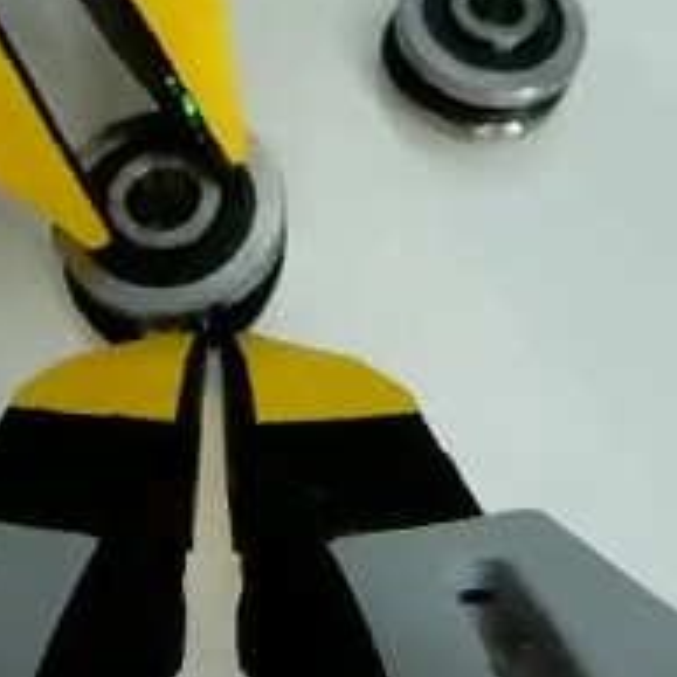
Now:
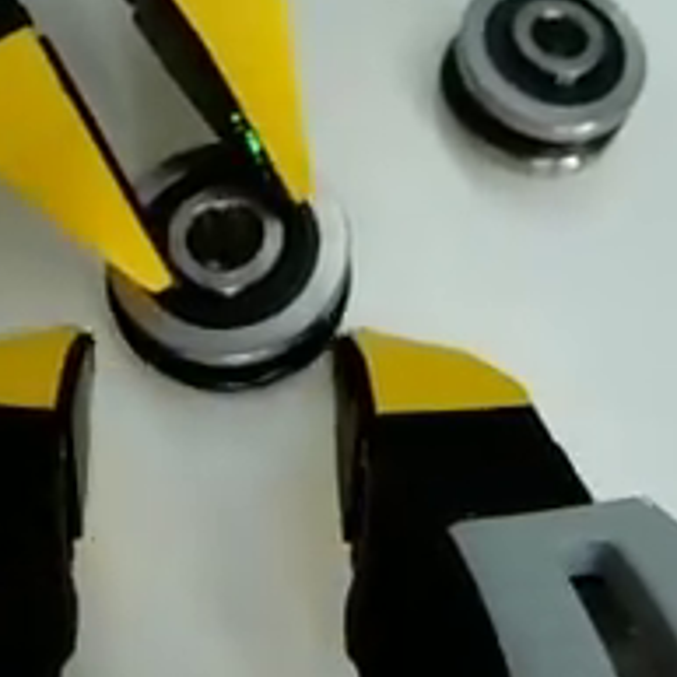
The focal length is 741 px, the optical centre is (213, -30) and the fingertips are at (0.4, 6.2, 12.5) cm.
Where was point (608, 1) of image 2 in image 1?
out of view
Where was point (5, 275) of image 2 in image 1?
out of view
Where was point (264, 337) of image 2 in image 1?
[200, 296]
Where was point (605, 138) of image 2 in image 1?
[547, 103]
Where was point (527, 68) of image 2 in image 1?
[464, 37]
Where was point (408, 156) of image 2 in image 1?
[348, 121]
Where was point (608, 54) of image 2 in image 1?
[547, 22]
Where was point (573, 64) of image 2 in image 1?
[510, 32]
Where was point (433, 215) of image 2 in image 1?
[370, 180]
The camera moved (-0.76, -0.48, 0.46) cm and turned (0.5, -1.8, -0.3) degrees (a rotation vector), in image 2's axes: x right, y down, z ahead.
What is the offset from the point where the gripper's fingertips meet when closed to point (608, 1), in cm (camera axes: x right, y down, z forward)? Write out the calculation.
Same point in image 1: out of view, so can't triangulate
Depth by eye ≈ 14.4 cm
Right of the camera ≈ 8.5 cm
Down from the camera ≈ 0.7 cm
Offset = (right, down, depth) - fingertips = (8.5, 0.7, 14.4) - (0.4, 6.2, 12.5) = (8.1, -5.5, 1.9) cm
If I closed now, would that point be between the fingertips? no
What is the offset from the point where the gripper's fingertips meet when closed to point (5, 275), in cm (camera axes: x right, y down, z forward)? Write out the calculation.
Same point in image 1: out of view, so can't triangulate
Depth by eye ≈ 13.6 cm
Right of the camera ≈ -4.2 cm
Down from the camera ≈ 6.1 cm
Offset = (right, down, depth) - fingertips = (-4.2, 6.1, 13.6) - (0.4, 6.2, 12.5) = (-4.6, -0.1, 1.1) cm
If I closed now, would that point be between the fingertips? maybe
